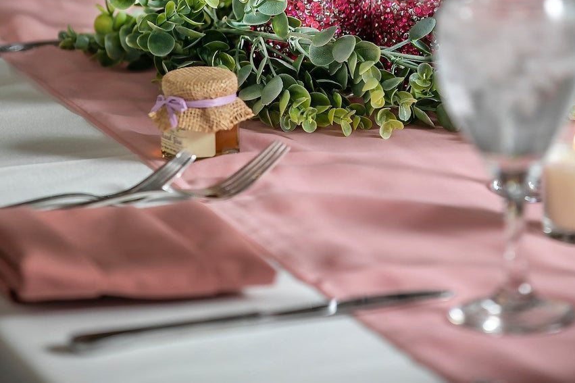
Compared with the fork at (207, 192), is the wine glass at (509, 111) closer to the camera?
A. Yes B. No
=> A.
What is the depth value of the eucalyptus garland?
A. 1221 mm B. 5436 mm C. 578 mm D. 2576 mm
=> A.
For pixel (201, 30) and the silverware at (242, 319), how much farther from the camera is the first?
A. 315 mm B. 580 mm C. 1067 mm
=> A.
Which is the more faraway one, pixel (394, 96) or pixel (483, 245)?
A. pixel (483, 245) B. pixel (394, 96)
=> B.
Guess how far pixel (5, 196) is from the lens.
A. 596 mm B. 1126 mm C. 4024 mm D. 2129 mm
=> B.
